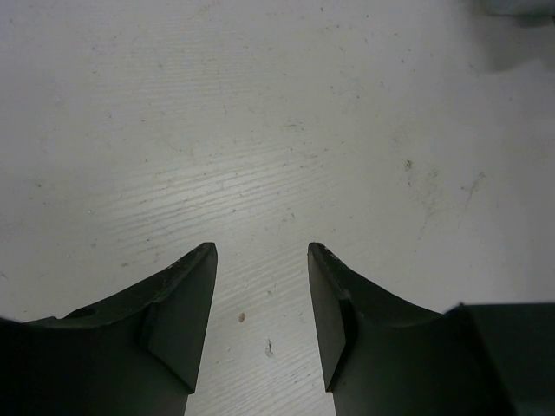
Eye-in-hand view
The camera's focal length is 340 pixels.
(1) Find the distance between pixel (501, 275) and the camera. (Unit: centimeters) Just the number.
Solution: 32.4
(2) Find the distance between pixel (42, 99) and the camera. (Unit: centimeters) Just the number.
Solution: 19.6
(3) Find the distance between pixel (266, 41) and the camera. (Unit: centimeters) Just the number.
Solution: 26.8
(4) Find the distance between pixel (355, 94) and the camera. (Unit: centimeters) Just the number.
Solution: 29.5
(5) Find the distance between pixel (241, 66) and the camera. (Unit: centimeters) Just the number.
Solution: 25.4
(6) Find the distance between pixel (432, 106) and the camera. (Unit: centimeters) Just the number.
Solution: 33.3
